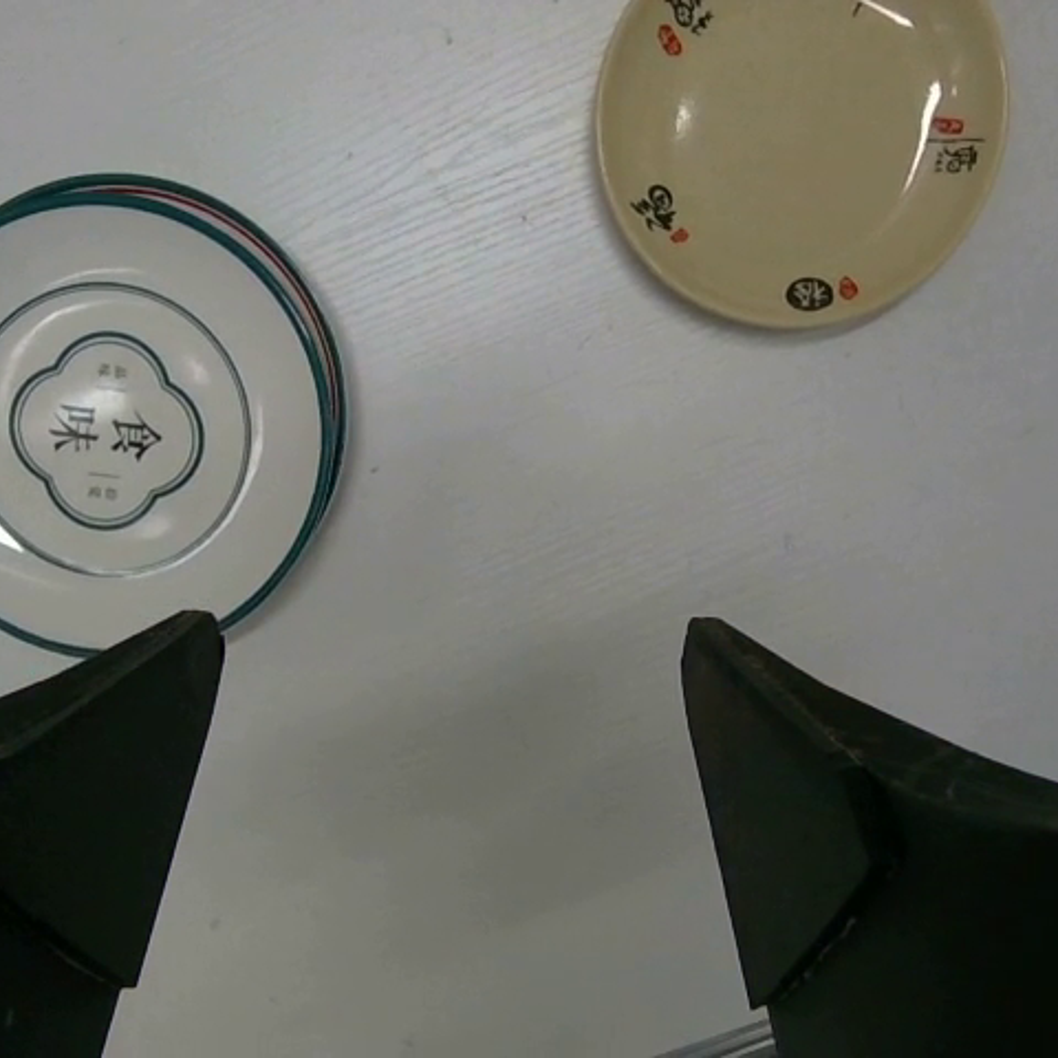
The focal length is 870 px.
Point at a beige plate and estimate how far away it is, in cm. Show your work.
Position in the image: (799, 153)
Edge pixels: (600, 164), (997, 164)
Span in pixels = 997 - 600 = 397 px
Physical span ≈ 14.8 cm
Depth = focal length · physical span / span in pixels = 870 · 14.8 / 397 = 32.4 cm
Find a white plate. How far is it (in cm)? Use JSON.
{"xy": [104, 424], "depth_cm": 34.7}
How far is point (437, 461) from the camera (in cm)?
35.5
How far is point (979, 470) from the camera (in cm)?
34.9
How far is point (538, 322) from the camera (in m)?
0.346
